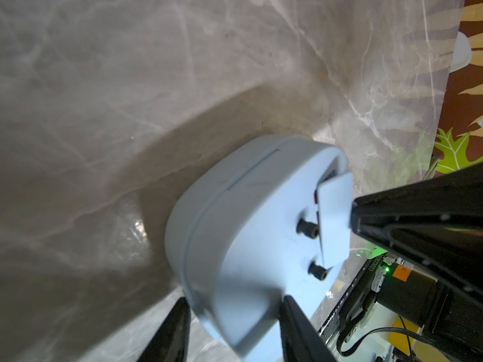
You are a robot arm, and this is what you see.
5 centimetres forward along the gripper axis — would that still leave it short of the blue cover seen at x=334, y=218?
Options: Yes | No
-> No
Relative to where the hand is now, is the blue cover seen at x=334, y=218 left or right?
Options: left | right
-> right
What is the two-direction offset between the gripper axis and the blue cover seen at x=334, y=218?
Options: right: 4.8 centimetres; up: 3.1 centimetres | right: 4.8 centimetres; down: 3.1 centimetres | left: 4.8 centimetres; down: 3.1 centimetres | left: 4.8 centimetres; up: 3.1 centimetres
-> right: 4.8 centimetres; up: 3.1 centimetres
